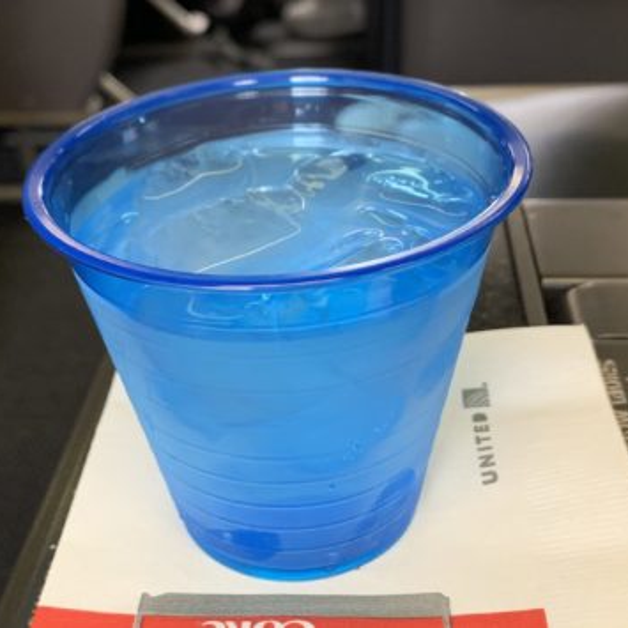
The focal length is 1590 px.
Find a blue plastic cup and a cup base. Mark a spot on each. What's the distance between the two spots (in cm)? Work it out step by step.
Blue plastic cup: pixel (287, 347), depth ≈ 24.2 cm
Cup base: pixel (312, 570), depth ≈ 28.3 cm
Gap across the image ≈ 4.1 cm
Depth gap = 28.3 − 24.2 = 4.1 cm
Distance = √(gap across the image² + depth gap²) = √(4.1² + 4.1²) = 5.8 cm
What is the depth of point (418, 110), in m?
0.29
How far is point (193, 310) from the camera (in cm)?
23.9
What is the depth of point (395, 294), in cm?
24.0
